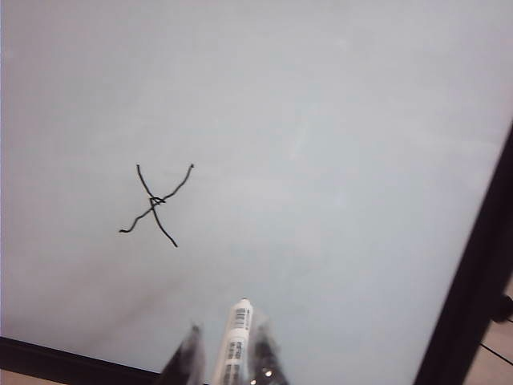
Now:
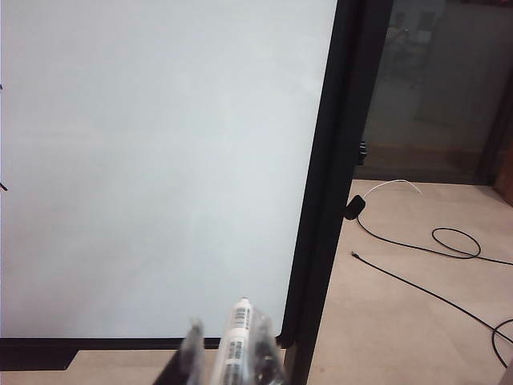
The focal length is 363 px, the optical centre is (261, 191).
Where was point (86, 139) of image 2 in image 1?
[251, 214]
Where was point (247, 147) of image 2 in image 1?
[397, 237]
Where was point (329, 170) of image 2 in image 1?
[485, 272]
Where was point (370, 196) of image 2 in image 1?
hidden
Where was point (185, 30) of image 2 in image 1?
[356, 131]
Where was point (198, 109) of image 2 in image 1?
[355, 198]
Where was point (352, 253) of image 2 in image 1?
hidden
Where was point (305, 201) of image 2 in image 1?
[452, 297]
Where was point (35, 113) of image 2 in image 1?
[215, 189]
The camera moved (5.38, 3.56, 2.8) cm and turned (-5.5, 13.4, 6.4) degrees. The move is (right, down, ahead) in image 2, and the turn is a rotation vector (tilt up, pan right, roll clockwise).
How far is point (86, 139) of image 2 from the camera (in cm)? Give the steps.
In image 1: (251, 214)
Lens distortion: small
With the camera's turn undone = (251, 214) rotated by (5.5, -13.4, -6.4) degrees = (165, 185)
Disparity in x = 165 - 86 = 79 px
Pixels from centre = 165 - 261 = -96 px
Depth = (focal length * move right - pixels from centre * move ahead) / disparity = (363 * 5.38 - (-96) * 2.8) / 79 = (1952.94 - (-268.8)) / 79 = 2221.74 / 79 = 28.1 cm
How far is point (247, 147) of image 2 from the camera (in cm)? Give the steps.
In image 1: (397, 237)
Lens distortion: small
With the camera's turn undone = (397, 237) rotated by (5.5, -13.4, -6.4) degrees = (308, 190)
Disparity in x = 308 - 247 = 61 px
Pixels from centre = 308 - 261 = 47 px
Depth = (focal length * move right - pixels from centre * move ahead) / disparity = (363 * 5.38 - 47 * 2.8) / 61 = (1952.94 - 131.6) / 61 = 1821.34 / 61 = 29.9 cm
